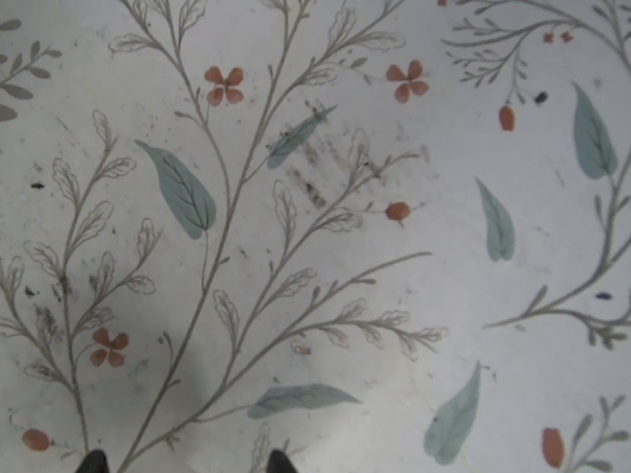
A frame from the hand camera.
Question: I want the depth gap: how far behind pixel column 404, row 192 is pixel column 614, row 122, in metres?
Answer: 0.028 m

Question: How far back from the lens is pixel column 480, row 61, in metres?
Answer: 0.165 m

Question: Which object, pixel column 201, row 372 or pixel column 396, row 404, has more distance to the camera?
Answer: pixel column 396, row 404

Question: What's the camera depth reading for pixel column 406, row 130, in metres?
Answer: 0.154 m

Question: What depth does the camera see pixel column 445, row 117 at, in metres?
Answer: 0.159 m

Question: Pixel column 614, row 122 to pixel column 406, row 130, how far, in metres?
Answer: 0.074 m

